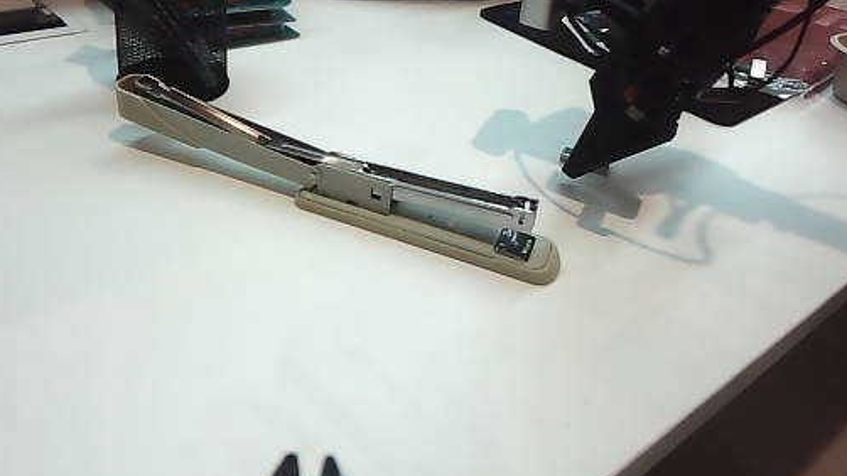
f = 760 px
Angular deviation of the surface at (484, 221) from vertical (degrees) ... 4
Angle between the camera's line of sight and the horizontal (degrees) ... 36
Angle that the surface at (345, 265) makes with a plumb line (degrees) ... 90
